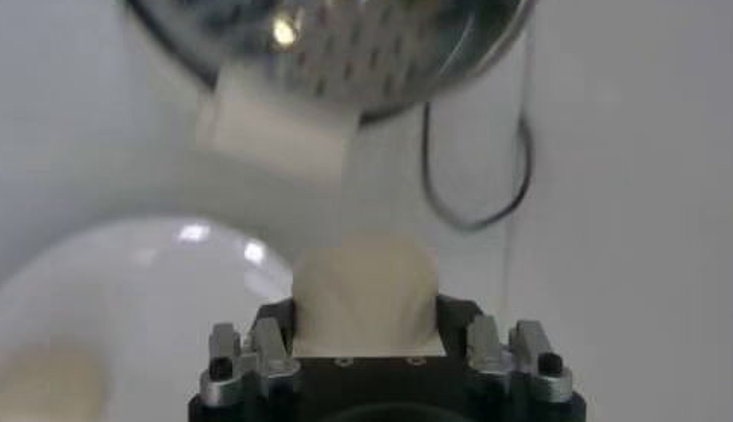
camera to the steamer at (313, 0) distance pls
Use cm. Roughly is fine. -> It's roughly 34 cm from the lens.
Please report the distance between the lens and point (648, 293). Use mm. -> Around 673 mm.
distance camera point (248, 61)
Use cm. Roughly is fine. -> Depth: 33 cm.
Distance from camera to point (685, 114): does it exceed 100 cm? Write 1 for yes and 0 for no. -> 0
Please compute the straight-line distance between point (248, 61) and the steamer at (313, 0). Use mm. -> approx 66 mm
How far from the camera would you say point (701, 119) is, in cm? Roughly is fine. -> Somewhere near 73 cm.
